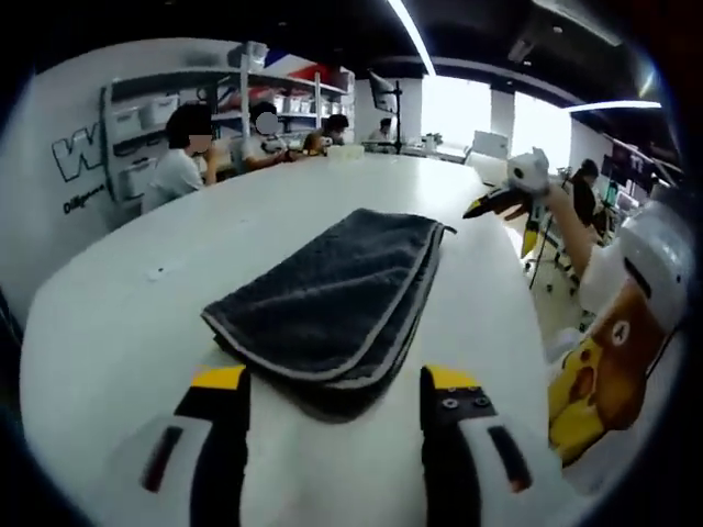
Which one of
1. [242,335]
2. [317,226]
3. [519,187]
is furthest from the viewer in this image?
[317,226]

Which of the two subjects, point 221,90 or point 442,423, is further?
point 221,90

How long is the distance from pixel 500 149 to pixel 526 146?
779mm

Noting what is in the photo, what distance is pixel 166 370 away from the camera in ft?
0.568

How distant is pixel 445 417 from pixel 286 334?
0.492 feet

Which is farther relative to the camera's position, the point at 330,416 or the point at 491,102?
the point at 491,102

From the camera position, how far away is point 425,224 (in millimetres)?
378

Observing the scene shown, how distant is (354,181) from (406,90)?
5.558 m

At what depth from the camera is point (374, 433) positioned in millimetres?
145

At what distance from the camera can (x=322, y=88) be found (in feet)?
10.399

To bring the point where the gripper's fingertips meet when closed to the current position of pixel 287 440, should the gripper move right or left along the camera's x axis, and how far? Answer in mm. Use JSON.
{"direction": "left", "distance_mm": 43}

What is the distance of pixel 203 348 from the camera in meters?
0.207

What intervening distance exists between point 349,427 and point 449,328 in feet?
0.503

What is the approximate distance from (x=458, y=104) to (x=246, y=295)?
609.7 cm

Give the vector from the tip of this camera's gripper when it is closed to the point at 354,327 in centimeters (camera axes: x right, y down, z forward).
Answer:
(1.0, 0.7, 7.4)

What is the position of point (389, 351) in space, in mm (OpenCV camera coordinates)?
(38, 77, 186)

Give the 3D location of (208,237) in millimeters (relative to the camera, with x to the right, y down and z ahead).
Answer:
(-297, -53, 436)

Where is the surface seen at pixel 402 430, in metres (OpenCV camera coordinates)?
(0.046, 0.135, 0.145)

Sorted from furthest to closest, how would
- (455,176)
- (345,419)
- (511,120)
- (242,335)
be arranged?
(511,120) → (455,176) → (242,335) → (345,419)

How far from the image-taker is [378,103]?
161.0 cm

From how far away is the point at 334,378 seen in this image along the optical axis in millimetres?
154

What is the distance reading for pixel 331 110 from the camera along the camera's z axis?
139.63 inches

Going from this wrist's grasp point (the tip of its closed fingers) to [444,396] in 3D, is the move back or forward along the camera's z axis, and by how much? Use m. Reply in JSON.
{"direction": "back", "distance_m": 0.046}

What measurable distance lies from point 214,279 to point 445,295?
333mm

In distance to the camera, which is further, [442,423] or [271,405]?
[271,405]

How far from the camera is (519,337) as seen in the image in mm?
210

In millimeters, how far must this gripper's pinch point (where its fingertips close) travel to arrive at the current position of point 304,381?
53
